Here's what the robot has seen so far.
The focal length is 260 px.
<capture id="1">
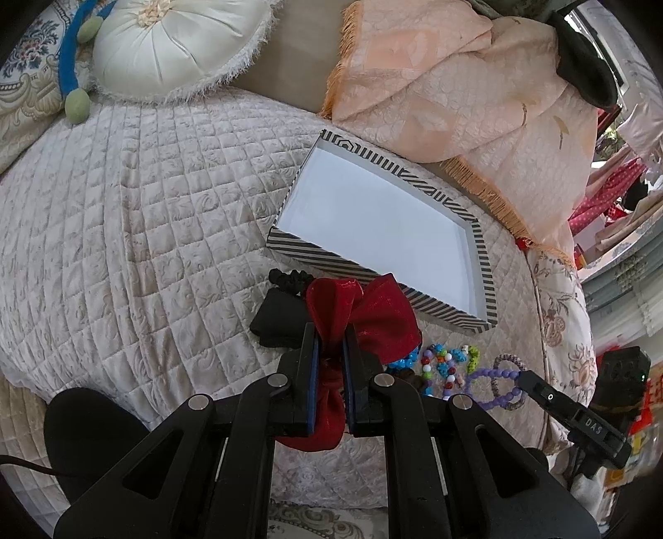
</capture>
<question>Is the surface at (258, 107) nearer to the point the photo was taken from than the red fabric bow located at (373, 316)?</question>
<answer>no</answer>
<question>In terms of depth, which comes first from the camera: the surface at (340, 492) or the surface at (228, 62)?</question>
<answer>It looks like the surface at (340, 492) is nearer.</answer>
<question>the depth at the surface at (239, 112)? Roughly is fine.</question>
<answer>Its depth is about 364mm.</answer>
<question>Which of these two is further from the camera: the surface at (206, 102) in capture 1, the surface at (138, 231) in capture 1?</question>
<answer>The farther one is the surface at (206, 102) in capture 1.</answer>
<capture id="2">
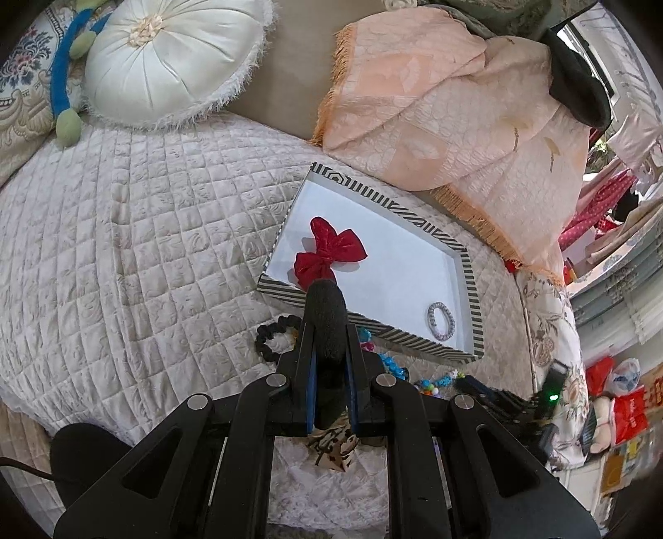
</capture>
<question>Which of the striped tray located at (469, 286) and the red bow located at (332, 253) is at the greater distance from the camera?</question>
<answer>The striped tray is the more distant one.</answer>
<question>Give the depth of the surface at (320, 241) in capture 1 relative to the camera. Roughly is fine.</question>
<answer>Roughly 292mm from the viewpoint.</answer>
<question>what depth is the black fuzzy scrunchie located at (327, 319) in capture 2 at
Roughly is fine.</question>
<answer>The depth is 106mm.</answer>
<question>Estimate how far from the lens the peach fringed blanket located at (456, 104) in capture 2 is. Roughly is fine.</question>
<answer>Depth: 384mm.</answer>
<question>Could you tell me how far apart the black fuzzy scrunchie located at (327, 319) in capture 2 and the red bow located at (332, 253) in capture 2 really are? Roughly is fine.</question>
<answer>Estimated: 206mm.</answer>
